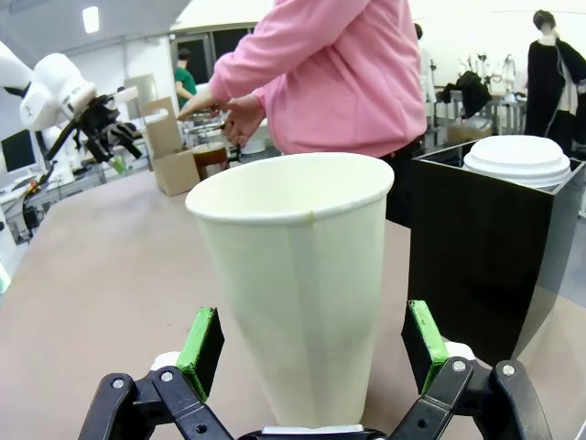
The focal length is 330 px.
please estimate depth for the cup seen at (294, 284)
Give it in inches. Return JSON. Answer: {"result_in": 4.4}
distance from camera to the point at (10, 147)? Give it in inches. Return JSON. Answer: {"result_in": 91.8}
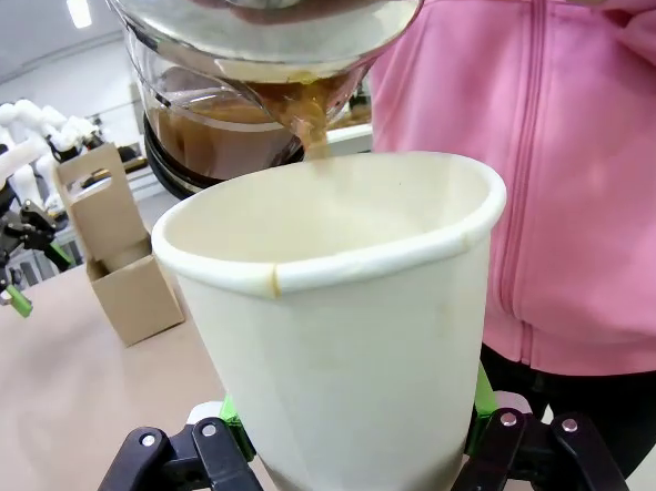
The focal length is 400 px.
please estimate depth for the point at (50, 50)
Give it in inches. Return JSON. Answer: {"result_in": 165.1}
distance from camera to the point at (132, 314)? Give it in inches. Return JSON. Answer: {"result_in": 16.8}
